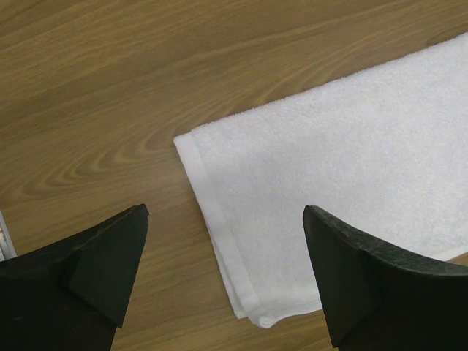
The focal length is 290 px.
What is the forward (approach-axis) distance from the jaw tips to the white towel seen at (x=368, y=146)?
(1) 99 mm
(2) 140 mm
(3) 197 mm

1

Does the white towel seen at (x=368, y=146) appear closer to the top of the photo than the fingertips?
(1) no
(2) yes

2

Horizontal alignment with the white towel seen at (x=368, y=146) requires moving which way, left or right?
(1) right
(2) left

1

